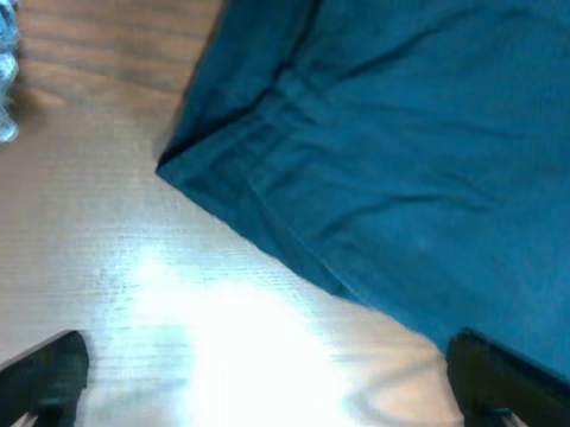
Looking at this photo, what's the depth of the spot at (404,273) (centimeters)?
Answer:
The depth is 27 cm.
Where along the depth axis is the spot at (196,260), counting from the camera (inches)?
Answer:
Roughly 9 in from the viewpoint.
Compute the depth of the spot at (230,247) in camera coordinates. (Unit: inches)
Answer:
10 in, roughly.
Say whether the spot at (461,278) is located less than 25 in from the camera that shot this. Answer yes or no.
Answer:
yes
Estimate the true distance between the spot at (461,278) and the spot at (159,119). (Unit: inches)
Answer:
Looks like 9 in.
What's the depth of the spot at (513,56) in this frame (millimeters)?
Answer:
The depth is 256 mm.
